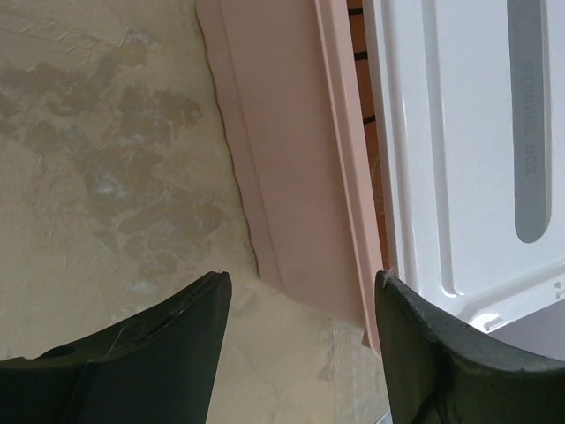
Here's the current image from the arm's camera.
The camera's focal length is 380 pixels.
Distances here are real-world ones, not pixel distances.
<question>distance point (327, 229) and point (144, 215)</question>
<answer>approx 130mm</answer>
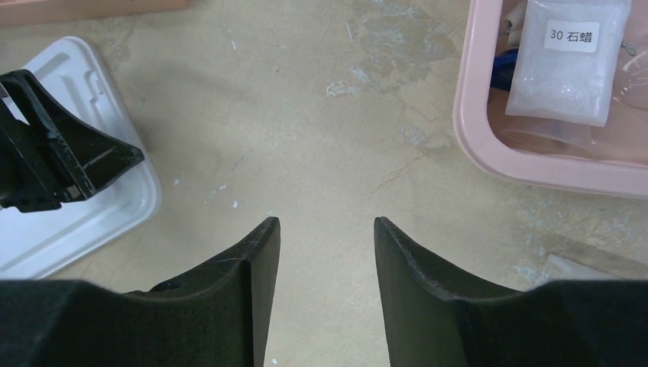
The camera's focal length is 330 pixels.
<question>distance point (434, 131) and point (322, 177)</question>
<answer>approx 108mm</answer>
